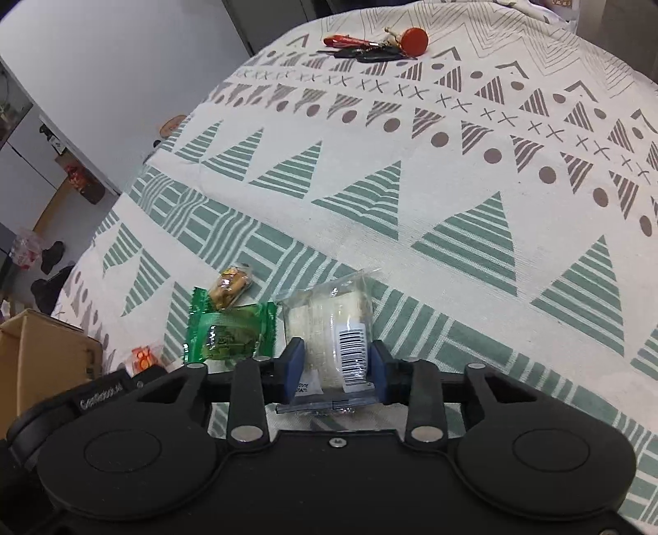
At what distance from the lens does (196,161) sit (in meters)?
0.310

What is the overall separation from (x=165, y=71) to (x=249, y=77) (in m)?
1.003

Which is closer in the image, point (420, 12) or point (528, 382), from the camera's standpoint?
point (528, 382)

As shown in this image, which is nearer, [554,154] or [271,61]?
[554,154]

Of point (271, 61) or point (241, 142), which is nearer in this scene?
point (241, 142)

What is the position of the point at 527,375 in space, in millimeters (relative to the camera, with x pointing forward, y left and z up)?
(133, -101, -55)

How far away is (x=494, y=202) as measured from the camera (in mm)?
186

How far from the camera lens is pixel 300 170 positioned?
252mm

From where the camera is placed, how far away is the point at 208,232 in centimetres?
25.6

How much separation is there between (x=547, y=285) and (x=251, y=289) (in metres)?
0.197

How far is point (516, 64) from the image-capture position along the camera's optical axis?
0.246 meters

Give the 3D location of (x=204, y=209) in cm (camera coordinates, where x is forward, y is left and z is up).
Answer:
(27.0, 12.7, 5.8)

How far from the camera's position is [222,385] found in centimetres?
8.6

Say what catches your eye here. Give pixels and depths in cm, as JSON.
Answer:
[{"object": "tan snack", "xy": [230, 283], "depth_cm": 20.8}, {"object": "orange packet", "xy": [142, 358], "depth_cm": 18.9}, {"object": "green packet", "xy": [230, 333], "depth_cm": 17.5}]

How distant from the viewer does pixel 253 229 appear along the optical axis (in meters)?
0.240

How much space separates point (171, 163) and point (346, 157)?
239 mm

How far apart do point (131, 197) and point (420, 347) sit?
0.388 metres

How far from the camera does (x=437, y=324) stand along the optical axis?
163 millimetres
